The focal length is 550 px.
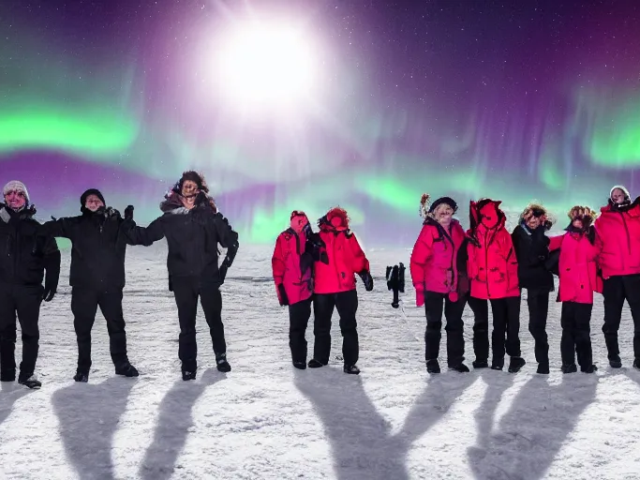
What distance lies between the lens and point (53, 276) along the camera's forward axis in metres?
6.83

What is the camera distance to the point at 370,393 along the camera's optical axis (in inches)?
235

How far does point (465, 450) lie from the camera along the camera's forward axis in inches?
167

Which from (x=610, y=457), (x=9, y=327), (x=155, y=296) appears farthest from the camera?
(x=155, y=296)

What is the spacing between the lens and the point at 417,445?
4.39 metres

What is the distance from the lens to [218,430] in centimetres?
490

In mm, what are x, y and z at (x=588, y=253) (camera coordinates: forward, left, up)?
(6540, -3380, -172)

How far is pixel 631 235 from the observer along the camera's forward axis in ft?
21.2

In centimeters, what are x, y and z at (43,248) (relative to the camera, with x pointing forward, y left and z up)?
(663, 306, -10)

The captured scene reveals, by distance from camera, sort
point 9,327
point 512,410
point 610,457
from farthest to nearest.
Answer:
1. point 9,327
2. point 512,410
3. point 610,457

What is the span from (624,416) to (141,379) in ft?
17.3

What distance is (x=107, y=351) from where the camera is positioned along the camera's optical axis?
355 inches

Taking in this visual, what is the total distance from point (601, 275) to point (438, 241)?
211cm

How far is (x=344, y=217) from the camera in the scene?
7.47 meters

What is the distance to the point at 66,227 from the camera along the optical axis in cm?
688

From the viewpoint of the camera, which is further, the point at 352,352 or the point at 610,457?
the point at 352,352

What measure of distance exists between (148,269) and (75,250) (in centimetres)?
2857

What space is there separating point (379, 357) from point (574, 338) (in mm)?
2784

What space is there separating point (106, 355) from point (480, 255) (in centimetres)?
565

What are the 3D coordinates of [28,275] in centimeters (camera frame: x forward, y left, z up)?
(652, 316, -39)

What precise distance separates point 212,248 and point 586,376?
15.7 feet

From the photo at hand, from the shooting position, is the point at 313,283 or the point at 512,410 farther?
the point at 313,283

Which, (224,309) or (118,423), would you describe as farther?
(224,309)
